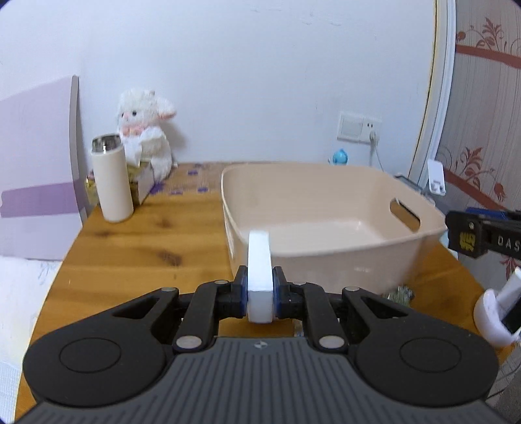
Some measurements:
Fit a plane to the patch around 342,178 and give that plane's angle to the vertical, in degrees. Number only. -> 6
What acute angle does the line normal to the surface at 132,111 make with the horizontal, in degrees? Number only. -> 17
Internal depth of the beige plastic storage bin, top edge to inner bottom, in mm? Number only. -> 113
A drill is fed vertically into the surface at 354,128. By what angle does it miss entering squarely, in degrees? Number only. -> 90
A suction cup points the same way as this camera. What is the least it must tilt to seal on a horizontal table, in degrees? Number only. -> 58
